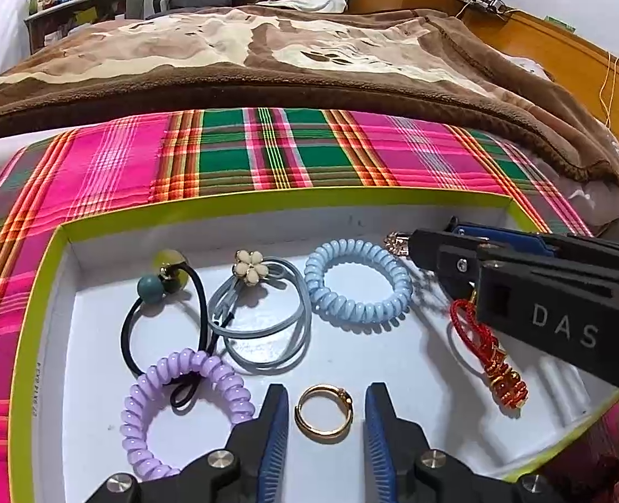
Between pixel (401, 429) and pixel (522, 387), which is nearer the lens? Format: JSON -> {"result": "pixel (401, 429)"}
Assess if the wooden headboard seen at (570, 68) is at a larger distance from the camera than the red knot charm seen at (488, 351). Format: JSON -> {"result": true}
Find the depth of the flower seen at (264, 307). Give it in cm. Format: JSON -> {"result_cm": 15.6}
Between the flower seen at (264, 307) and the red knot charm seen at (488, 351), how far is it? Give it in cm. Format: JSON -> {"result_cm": 11.1}
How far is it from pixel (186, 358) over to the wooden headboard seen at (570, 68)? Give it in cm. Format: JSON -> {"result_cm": 168.5}
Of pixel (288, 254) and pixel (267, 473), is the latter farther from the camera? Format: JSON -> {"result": false}
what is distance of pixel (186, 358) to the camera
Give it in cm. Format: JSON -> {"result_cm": 11.9}
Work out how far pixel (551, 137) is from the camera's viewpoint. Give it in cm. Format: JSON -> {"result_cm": 54.1}
